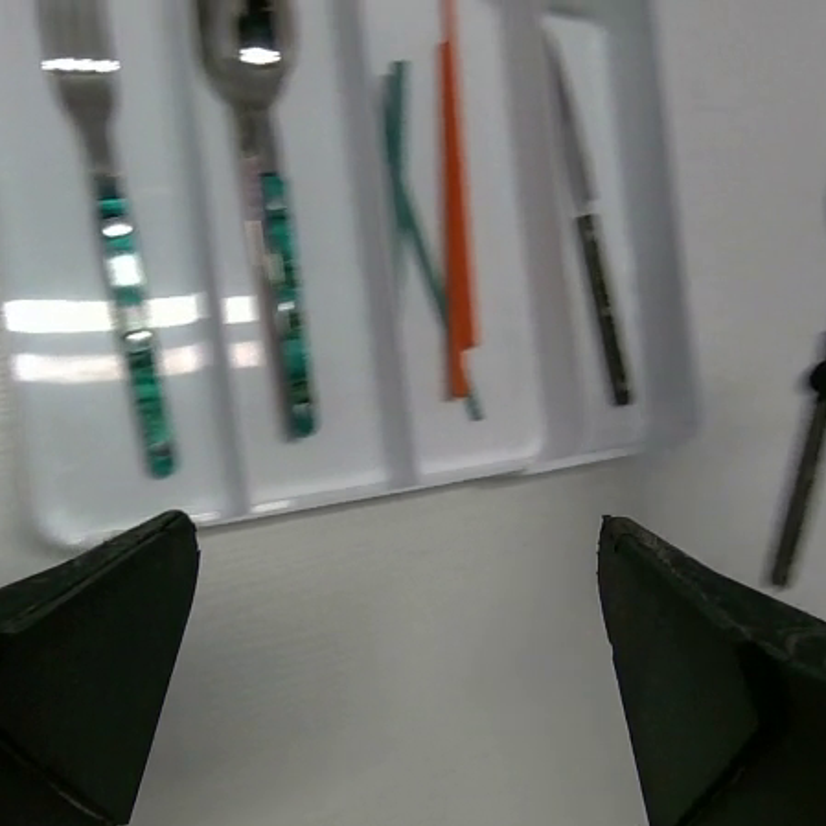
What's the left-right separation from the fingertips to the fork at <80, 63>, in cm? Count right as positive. -13.6
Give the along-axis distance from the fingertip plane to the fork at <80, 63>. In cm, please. 22.6
